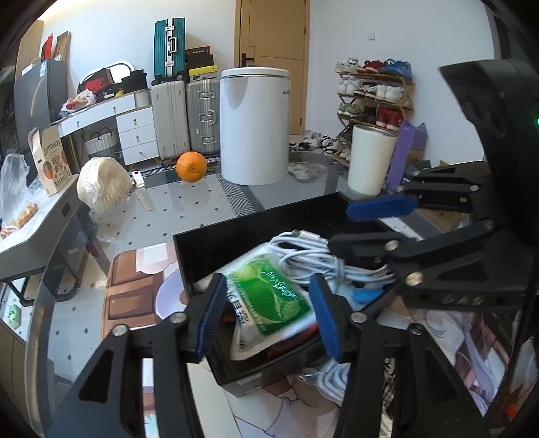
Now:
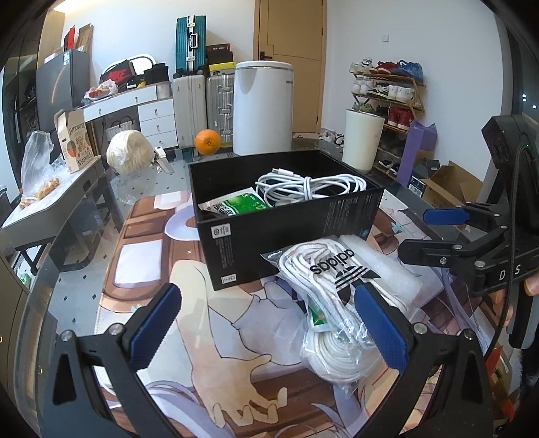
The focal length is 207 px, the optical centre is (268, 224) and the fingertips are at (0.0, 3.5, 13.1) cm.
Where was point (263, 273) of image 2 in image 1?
[289, 371]
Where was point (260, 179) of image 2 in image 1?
[273, 241]
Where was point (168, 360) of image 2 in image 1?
out of view
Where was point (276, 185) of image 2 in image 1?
[297, 252]
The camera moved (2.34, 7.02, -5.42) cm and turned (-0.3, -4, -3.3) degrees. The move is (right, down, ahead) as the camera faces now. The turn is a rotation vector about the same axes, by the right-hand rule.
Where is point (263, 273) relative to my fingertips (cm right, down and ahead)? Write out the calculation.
Match in image 1: (289, 371)
Lens distortion: too large to triangulate
Depth ≈ 18.1 cm
Right of the camera = (x − centre x) × depth / focal length = (263 − 268) × 18.1 / 207 = -0.4 cm
Down from the camera = (y − centre y) × depth / focal length = (273 − 224) × 18.1 / 207 = 4.3 cm
From the fingertips = (right, down, depth) − fingertips = (-0.4, 4.3, 18.1) − (0.0, 3.5, 13.1) = (-0.4, 0.8, 5.0) cm
Between the fingers? no
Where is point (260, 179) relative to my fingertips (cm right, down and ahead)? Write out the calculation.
Match in image 1: (273, 241)
Lens distortion: small
Corrected for the turn = (273, 241) rotated by (0.3, 4, 3.3) degrees = (287, 241)
Parallax in y = 241 − 179 = 62 px
Pixels from centre = 241 − 224 = 17 px
Depth = (focal length × move down − pixels from centre × move ahead) / parallax = (207 × 7.02 − 17 × (-5.42)) / 62 = (1453.14 − (-92.14)) / 62 = 1545.28 / 62 = 24.9 cm
Right of the camera = (x − centre x) × depth / focal length = (260 − 268) × 24.9 / 207 = -1.0 cm
Down from the camera = (y − centre y) × depth / focal length = (179 − 224) × 24.9 / 207 = -5.4 cm
From the fingertips = (right, down, depth) − fingertips = (-1.0, -5.4, 24.9) − (0.0, 3.5, 13.1) = (-1.0, -8.9, 11.8) cm
Between the fingers? no
